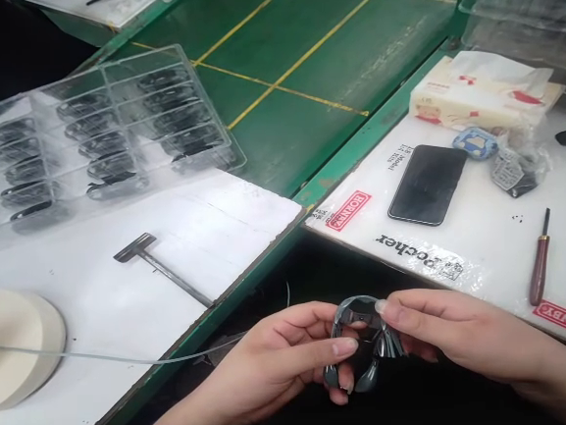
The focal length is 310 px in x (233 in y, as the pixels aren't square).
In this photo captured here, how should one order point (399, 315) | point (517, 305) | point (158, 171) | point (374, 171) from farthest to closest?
point (158, 171)
point (374, 171)
point (517, 305)
point (399, 315)

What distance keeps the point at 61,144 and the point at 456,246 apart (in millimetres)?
698

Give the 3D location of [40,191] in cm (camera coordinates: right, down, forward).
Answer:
(-39.8, -3.6, 60.8)

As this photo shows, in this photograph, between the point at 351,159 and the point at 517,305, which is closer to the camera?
the point at 517,305

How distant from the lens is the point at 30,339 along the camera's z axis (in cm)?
42.1

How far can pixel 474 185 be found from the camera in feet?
1.382

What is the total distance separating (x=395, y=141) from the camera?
49.9 cm

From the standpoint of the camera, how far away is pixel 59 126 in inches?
26.50

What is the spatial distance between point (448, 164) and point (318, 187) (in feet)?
0.630

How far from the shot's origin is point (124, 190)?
557 mm

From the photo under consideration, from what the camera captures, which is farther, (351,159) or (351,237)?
(351,159)

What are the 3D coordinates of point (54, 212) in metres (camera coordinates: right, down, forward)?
(-0.362, 0.009, 0.574)

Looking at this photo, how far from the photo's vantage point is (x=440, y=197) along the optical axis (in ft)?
1.350

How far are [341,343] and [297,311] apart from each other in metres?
0.056

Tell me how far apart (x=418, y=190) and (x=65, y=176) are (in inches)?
22.70

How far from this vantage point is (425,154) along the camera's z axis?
18.14 inches

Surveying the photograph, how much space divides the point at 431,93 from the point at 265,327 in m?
0.461

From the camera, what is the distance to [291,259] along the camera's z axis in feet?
2.801

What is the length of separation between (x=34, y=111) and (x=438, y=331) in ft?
2.549

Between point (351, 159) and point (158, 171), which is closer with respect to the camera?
point (351, 159)

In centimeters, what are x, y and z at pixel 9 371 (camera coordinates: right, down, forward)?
(-34.4, 26.8, 39.6)

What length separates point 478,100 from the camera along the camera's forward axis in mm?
424

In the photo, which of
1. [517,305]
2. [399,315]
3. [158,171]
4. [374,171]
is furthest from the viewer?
[158,171]
